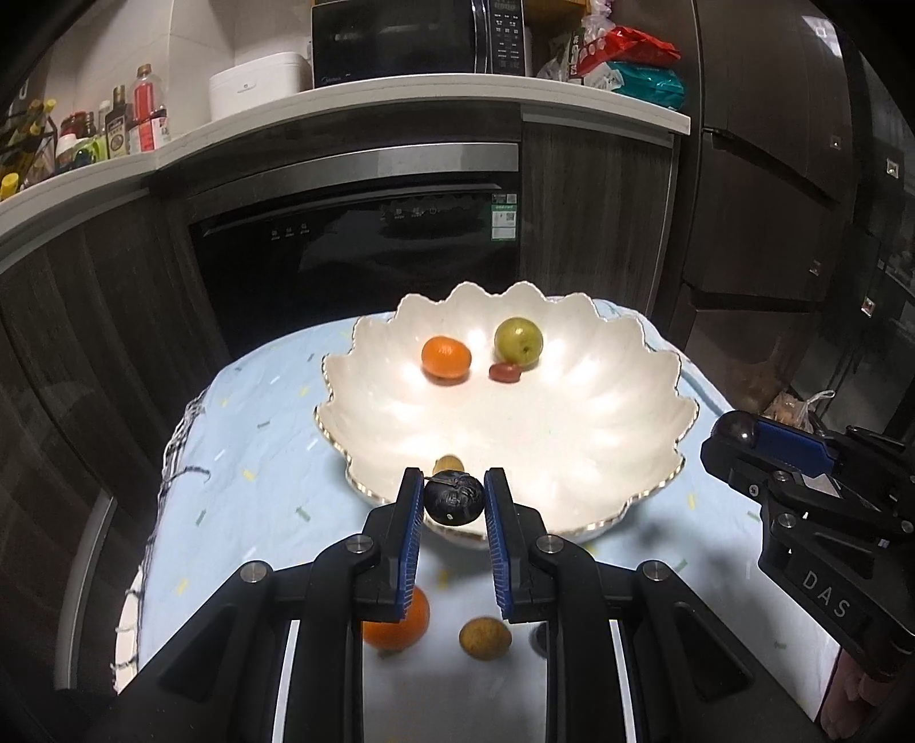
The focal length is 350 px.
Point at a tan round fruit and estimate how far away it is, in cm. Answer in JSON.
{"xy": [485, 636], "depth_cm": 14.8}
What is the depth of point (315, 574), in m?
0.063
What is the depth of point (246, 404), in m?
0.325
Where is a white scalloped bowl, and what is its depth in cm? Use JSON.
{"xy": [601, 451], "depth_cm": 25.6}
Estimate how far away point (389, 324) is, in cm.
32.7
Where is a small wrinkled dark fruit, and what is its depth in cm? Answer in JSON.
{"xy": [454, 499], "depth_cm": 11.3}
